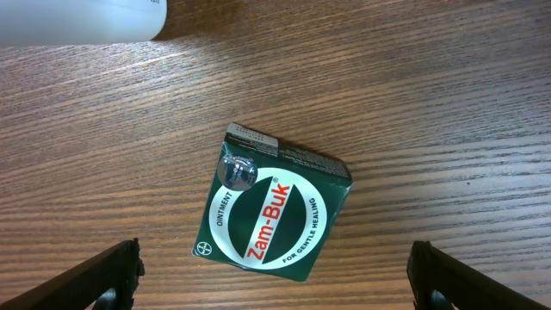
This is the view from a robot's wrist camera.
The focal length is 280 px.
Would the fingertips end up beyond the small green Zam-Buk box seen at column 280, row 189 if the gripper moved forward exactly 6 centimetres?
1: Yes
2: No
1

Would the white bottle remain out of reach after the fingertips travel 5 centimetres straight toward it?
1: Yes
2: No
1

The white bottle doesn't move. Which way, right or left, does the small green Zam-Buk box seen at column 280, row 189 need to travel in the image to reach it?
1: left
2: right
1

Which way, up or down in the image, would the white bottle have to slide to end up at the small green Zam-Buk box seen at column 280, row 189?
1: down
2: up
1

